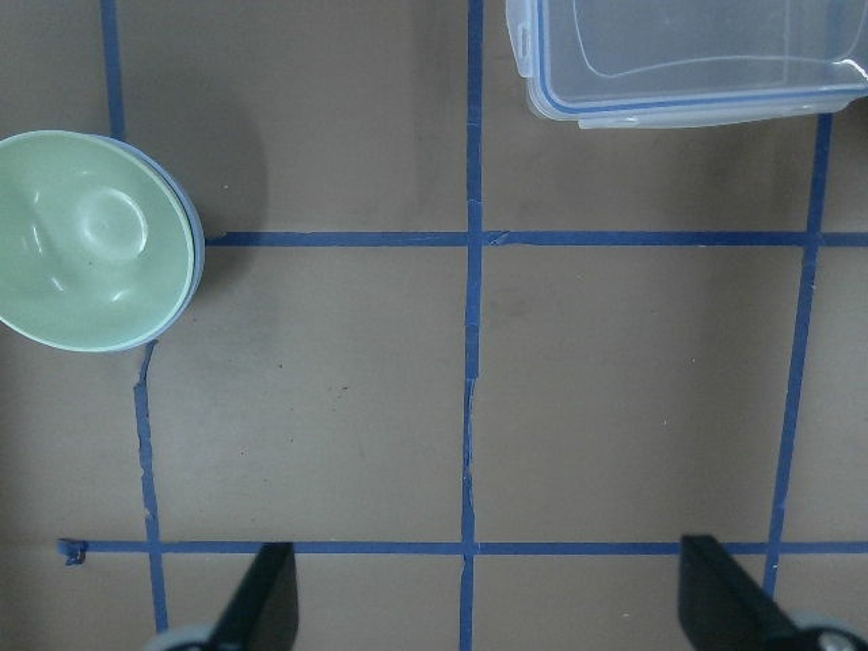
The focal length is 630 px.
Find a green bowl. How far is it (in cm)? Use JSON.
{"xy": [98, 261], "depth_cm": 44.1}
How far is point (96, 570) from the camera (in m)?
0.502
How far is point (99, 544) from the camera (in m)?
0.497
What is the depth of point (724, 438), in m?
0.476
